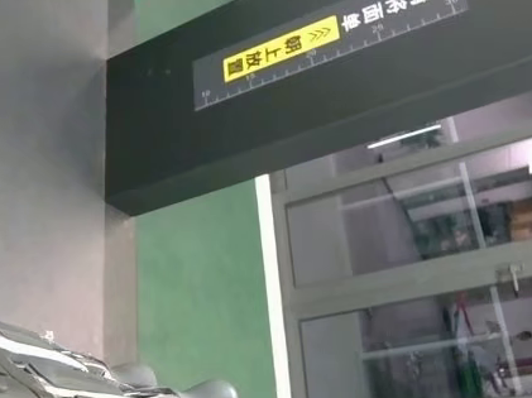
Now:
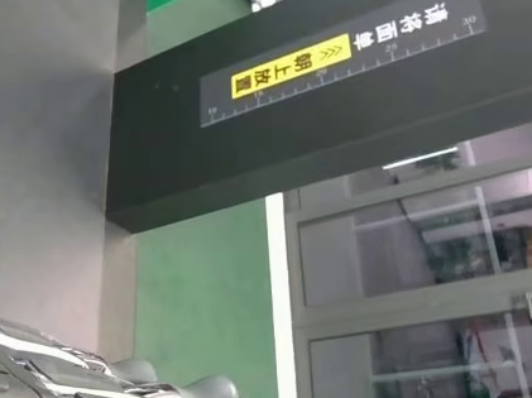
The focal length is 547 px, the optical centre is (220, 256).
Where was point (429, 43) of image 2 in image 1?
[413, 23]
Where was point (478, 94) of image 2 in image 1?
[462, 71]
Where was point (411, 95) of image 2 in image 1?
[398, 74]
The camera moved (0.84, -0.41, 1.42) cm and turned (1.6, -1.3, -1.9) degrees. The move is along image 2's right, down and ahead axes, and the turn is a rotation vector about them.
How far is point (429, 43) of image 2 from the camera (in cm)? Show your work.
Same point in image 1: (413, 23)
Lens distortion: small
Corrected for the turn = (413, 23) rotated by (-1.6, 1.3, 1.9) degrees = (432, 46)
Shift in x = 432 − 429 = 3 px, too small to triangulate
Depth by eye ≈ 33.6 cm
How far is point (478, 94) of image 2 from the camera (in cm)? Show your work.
Same point in image 1: (462, 71)
Lens distortion: small
Corrected for the turn = (462, 71) rotated by (-1.6, 1.3, 1.9) degrees = (481, 94)
Shift in x = 481 − 478 = 3 px, too small to triangulate
Depth by eye ≈ 31.2 cm
